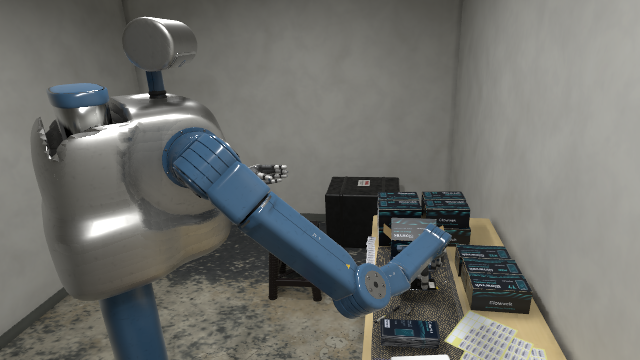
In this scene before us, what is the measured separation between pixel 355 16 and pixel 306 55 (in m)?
0.51

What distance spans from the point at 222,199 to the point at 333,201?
242.4cm

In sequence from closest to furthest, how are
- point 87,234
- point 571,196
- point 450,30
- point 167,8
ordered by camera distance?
1. point 87,234
2. point 571,196
3. point 450,30
4. point 167,8

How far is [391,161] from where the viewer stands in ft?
11.62

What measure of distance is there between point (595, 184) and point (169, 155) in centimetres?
111.4

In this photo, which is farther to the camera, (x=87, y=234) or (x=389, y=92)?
(x=389, y=92)

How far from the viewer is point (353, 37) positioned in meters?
3.23

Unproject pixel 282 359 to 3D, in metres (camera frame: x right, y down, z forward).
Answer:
(-0.213, 1.021, 2.215)

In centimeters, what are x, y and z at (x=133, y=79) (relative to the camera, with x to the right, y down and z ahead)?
(-172.8, -93.1, 360.8)

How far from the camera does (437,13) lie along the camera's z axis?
10.061 ft

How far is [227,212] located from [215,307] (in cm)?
209.8

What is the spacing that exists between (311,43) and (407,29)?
795 millimetres

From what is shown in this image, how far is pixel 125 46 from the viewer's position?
2.821 ft

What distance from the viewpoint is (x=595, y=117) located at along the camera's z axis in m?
1.08

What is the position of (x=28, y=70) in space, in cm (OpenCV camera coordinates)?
(-190.9, -71.7, 255.1)

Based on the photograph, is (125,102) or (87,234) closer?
(87,234)

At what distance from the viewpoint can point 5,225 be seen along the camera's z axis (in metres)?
2.41

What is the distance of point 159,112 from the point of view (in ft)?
2.86

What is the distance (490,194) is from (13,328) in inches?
118.84

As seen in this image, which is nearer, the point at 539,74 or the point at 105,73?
the point at 539,74

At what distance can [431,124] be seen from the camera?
3370 mm

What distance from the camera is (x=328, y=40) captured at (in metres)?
3.27

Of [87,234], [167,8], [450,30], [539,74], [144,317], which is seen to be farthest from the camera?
[167,8]
